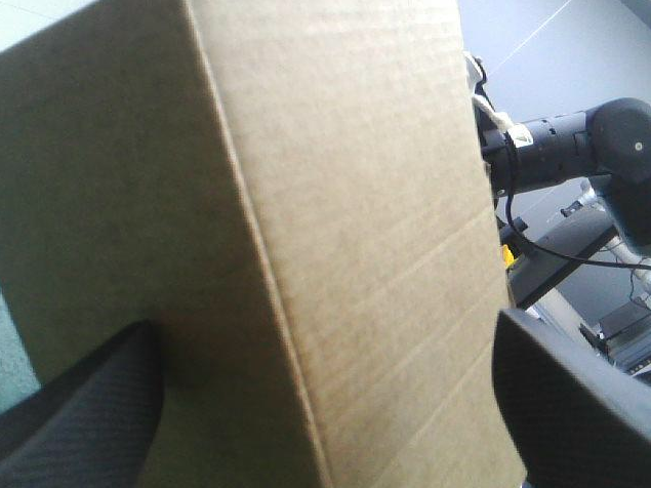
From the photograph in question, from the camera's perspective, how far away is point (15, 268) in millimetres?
137

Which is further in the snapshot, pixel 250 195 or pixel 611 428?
pixel 250 195

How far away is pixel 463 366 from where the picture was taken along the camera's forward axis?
166 mm

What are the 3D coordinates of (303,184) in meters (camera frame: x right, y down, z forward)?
(-0.005, -0.013, 0.110)

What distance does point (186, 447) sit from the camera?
0.424ft

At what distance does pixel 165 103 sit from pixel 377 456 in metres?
0.096

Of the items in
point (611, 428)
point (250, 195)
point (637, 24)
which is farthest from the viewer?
point (637, 24)

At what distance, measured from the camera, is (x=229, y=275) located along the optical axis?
104mm

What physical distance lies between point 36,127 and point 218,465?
90 millimetres

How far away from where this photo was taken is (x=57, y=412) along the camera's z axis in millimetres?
80

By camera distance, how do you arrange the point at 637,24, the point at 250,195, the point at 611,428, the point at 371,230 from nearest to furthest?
the point at 611,428
the point at 250,195
the point at 371,230
the point at 637,24

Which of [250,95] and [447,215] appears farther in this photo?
[447,215]

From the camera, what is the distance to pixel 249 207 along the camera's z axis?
0.321 feet

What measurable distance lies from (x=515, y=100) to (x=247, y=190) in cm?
198.3

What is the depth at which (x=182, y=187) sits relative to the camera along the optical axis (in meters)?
0.101

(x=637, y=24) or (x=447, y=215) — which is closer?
(x=447, y=215)

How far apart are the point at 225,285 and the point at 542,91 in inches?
78.62

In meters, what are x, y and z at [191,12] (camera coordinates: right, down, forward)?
(-0.024, -0.041, 0.089)

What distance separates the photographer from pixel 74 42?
0.102 m

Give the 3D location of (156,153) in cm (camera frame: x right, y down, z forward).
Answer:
(-3.4, -1.8, 10.1)

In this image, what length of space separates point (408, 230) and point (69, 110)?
9.0 centimetres

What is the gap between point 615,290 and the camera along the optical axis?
6.483 ft
